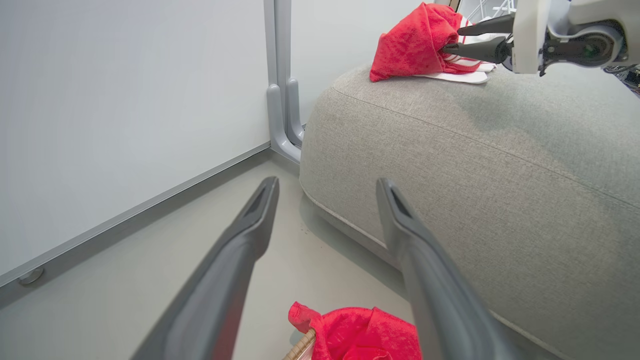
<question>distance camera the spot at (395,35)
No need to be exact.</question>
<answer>Estimated at 35 cm.</answer>
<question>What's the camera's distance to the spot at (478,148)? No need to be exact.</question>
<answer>Close to 30 cm.</answer>
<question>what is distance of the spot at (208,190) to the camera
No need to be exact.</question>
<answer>The depth is 59 cm.</answer>
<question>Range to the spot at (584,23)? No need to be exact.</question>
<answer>21 cm, roughly.</answer>
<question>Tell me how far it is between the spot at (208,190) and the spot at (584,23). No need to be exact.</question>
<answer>The distance is about 67 cm.</answer>
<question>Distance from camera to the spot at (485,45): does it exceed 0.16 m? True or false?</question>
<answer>True.</answer>
